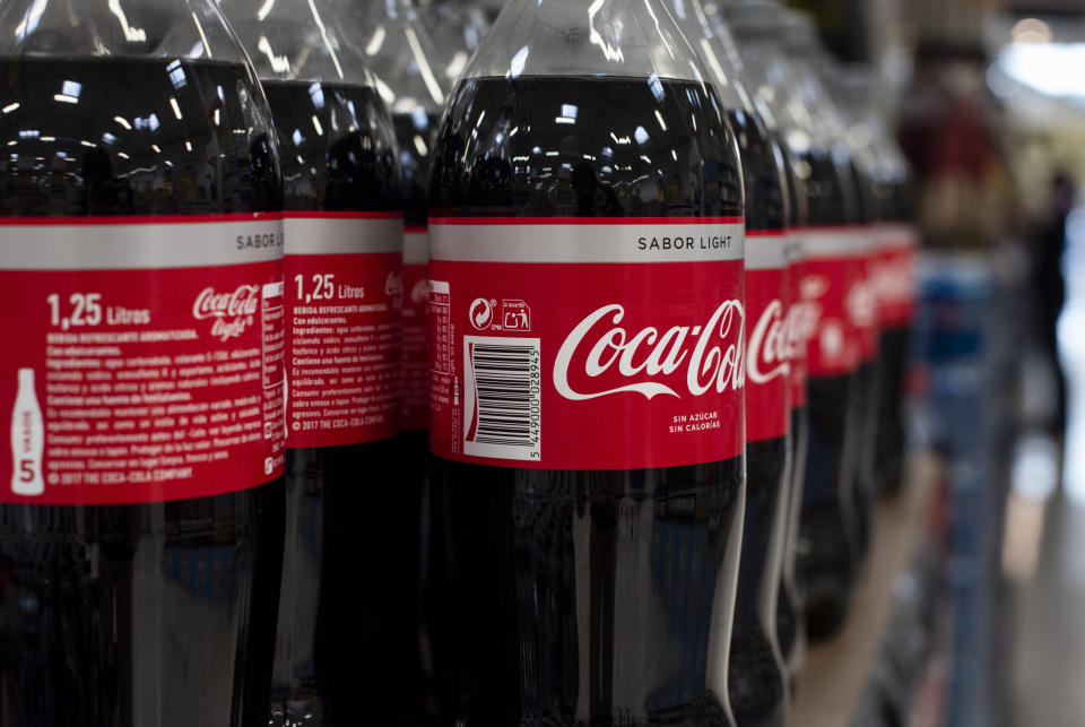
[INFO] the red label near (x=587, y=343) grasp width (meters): 0.090
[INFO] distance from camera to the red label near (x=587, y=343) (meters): 0.511
